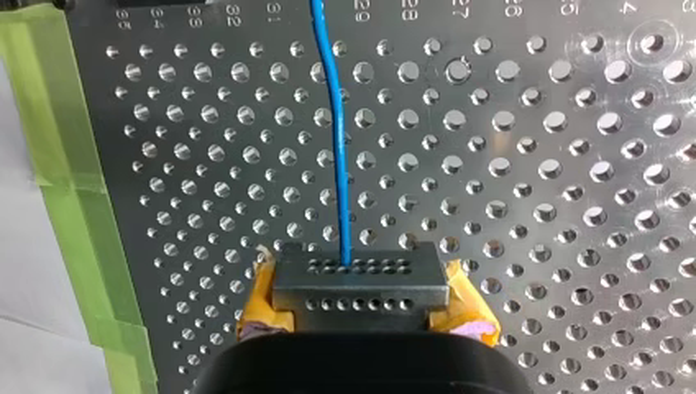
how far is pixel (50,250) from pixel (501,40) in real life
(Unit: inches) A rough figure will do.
12 in.
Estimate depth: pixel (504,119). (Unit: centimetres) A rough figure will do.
21 cm.
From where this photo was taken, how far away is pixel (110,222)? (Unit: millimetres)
295 mm.
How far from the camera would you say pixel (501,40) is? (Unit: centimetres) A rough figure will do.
20 cm.
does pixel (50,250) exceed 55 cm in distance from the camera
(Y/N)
N.
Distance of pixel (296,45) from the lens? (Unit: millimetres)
221 mm.
